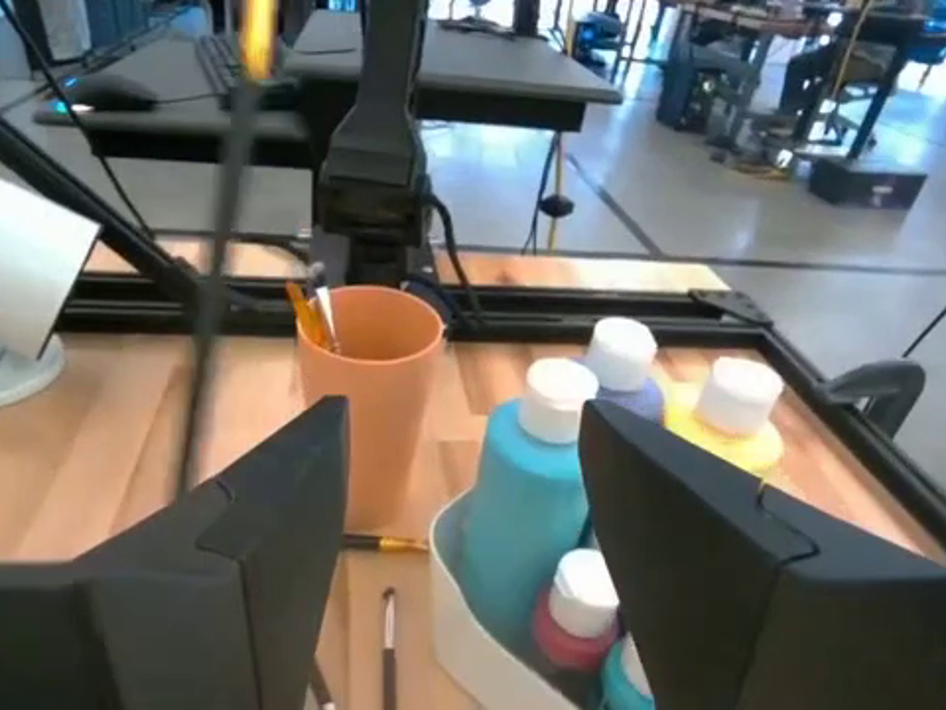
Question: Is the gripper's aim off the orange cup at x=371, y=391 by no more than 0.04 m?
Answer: Nope

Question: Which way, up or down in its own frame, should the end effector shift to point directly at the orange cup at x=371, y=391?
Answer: down

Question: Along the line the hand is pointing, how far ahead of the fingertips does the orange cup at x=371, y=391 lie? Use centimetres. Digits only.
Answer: 19.6

